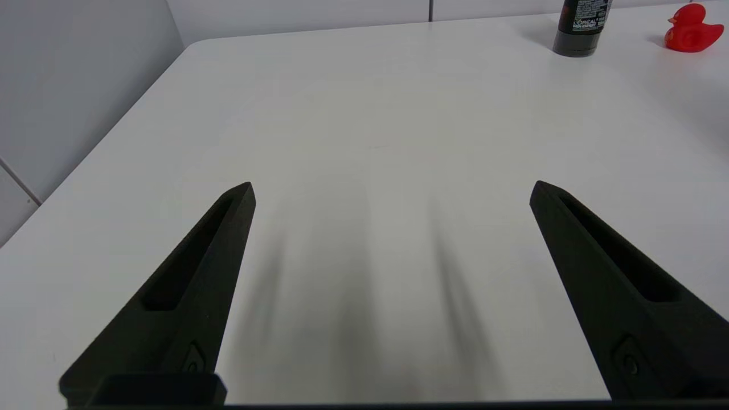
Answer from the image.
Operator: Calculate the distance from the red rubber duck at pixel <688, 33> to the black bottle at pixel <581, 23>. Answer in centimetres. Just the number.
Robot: 13.0
